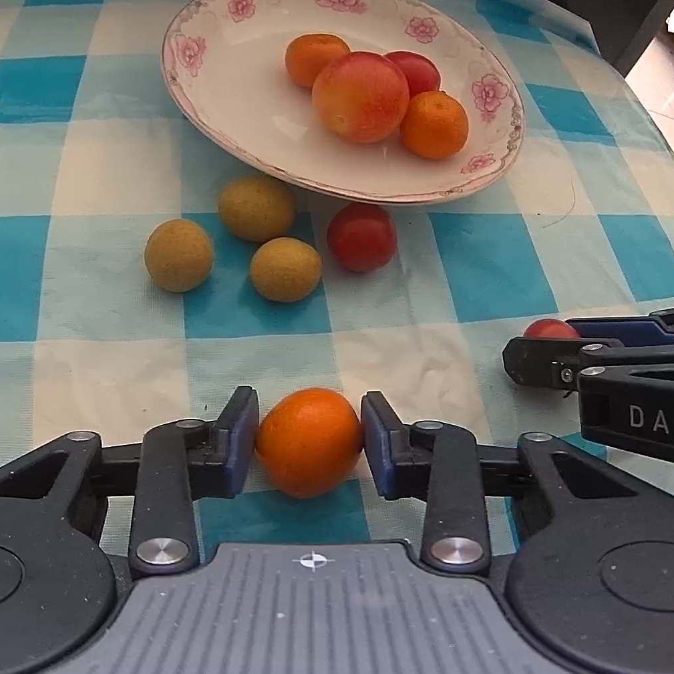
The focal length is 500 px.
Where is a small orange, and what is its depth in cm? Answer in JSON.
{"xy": [308, 443], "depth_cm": 13.3}
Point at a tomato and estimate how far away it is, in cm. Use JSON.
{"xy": [360, 232], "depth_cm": 19.0}
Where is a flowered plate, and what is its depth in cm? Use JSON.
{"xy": [222, 49], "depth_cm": 24.1}
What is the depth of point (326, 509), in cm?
15.8
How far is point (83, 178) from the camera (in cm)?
19.9
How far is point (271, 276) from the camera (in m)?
0.18
